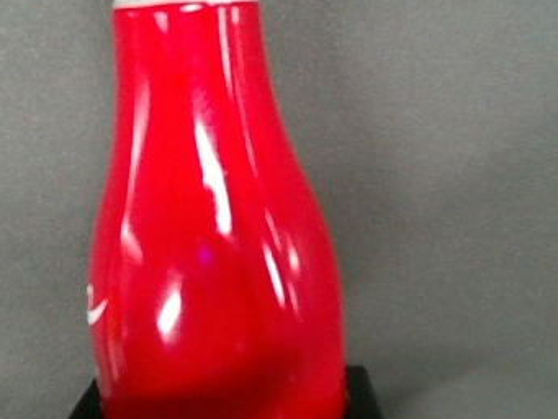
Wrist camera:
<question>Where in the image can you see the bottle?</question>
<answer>(202, 261)</answer>
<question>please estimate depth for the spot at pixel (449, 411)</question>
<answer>about 6.5 inches</answer>
